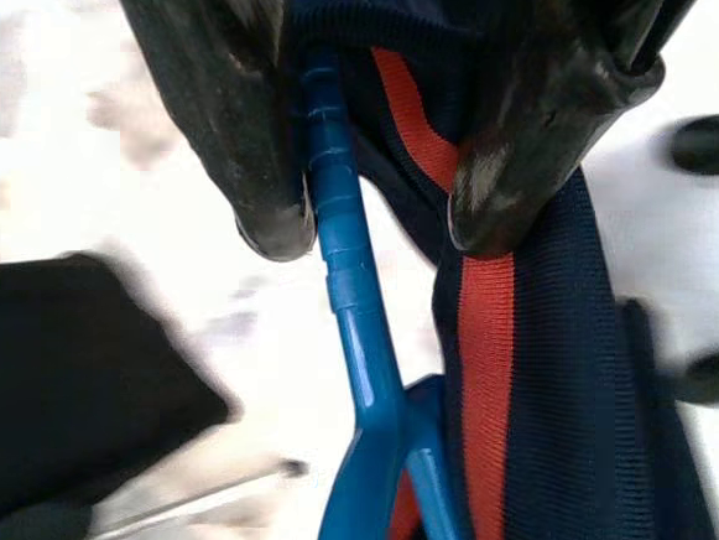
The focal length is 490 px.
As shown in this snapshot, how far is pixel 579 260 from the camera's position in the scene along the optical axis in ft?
0.281

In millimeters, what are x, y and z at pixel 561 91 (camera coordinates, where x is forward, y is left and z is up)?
(58, -24, 21)

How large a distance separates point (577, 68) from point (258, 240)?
6.0 cm

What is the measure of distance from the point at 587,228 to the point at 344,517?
0.063 meters

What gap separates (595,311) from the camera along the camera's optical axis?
0.283ft

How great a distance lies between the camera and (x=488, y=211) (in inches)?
3.20

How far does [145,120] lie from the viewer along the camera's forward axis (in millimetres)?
979

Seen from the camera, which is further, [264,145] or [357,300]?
[357,300]

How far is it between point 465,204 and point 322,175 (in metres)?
0.027

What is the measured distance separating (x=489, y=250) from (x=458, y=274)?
0.044 ft

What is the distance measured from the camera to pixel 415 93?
0.094m

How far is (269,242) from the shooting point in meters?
0.093

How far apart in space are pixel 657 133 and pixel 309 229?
717mm

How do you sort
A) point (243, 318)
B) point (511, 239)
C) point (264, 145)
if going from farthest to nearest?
point (243, 318) > point (511, 239) > point (264, 145)

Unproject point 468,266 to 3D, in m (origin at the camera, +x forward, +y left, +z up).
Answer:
(0.102, -0.023, 0.001)

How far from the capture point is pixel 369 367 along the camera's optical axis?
9.7cm

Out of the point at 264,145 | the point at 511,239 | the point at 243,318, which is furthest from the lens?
the point at 243,318

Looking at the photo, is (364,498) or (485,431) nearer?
(364,498)

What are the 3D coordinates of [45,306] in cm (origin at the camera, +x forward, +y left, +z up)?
(80.6, 52.0, -6.1)

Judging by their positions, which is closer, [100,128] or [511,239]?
[511,239]

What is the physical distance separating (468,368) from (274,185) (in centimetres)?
6.0

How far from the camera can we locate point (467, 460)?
0.105 meters

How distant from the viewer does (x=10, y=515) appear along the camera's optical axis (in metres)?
0.495
